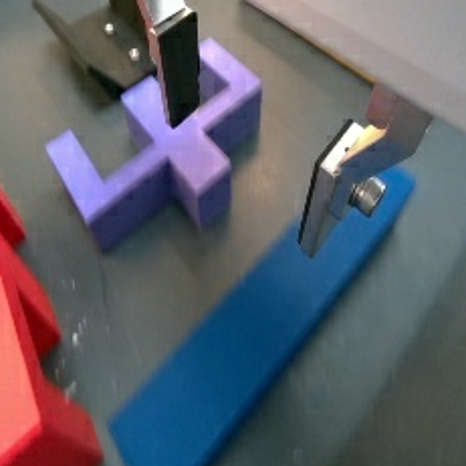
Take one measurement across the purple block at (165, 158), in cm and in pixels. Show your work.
Real size ≈ 15.2 cm
Opposite edges: (81, 213), (260, 97)
Size in pixels = √((260 - 81)² + (213 - 97)²) = 213 px
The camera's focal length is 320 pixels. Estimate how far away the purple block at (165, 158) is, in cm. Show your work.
Distance from the camera = focal length · real size / size in pixels = 320 · 15.2 / 213 = 22.8 cm
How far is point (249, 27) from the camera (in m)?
0.343
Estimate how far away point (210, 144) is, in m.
0.223
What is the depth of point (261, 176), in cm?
24.8
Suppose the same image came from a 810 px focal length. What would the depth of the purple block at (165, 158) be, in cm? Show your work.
Distance from the camera = focal length · real size / size in pixels = 810 · 15.2 / 213 = 57.8 cm
